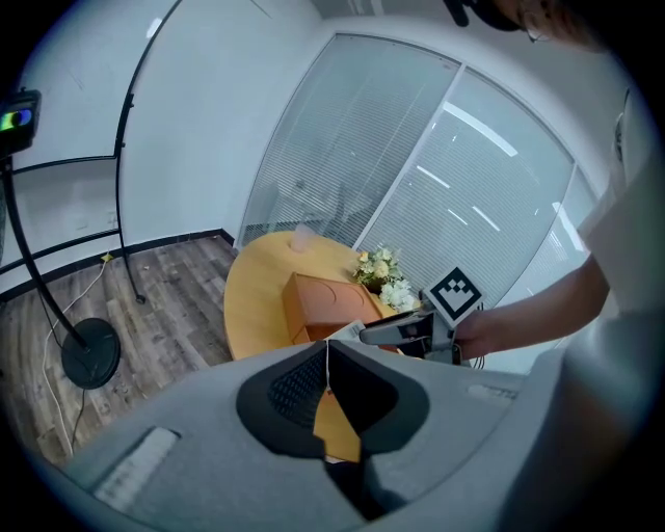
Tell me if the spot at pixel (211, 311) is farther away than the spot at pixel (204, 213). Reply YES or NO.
NO
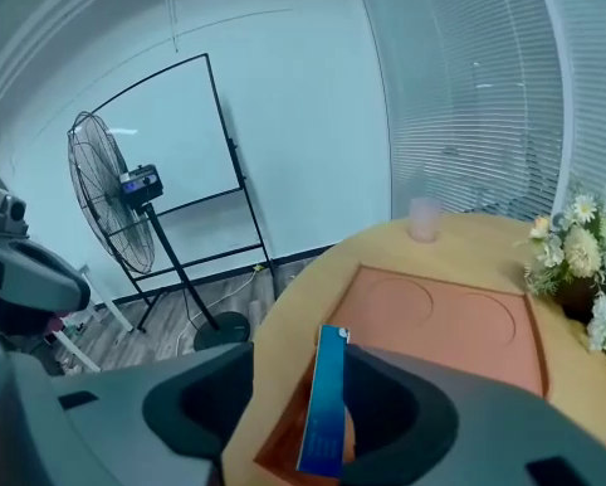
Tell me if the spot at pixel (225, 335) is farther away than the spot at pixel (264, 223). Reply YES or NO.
NO
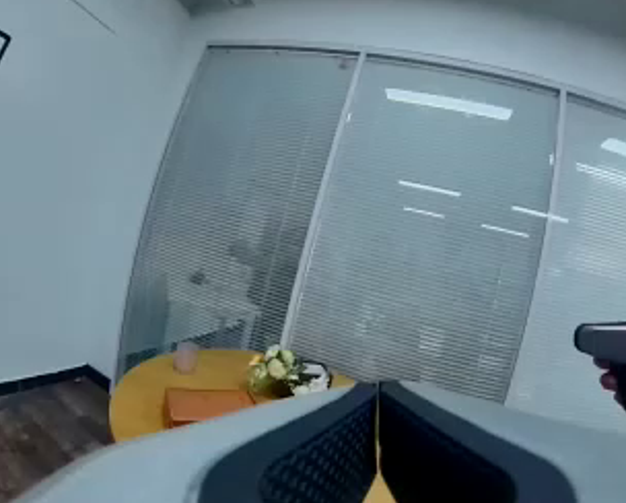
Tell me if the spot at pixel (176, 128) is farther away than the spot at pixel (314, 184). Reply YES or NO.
YES
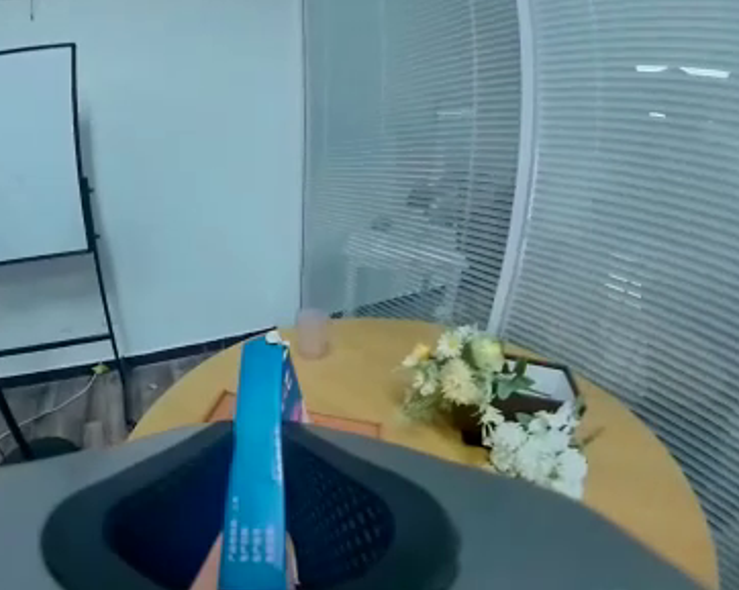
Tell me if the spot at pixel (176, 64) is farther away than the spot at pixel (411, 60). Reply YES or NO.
YES
